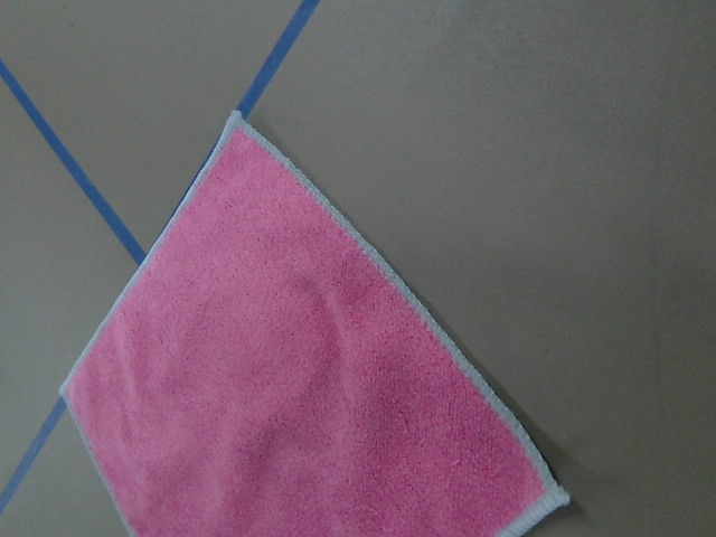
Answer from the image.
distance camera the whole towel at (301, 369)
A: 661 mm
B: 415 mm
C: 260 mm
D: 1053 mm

C: 260 mm

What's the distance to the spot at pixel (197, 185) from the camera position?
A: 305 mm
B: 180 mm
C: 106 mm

A: 305 mm

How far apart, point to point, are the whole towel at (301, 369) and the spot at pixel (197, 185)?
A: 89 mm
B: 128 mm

B: 128 mm

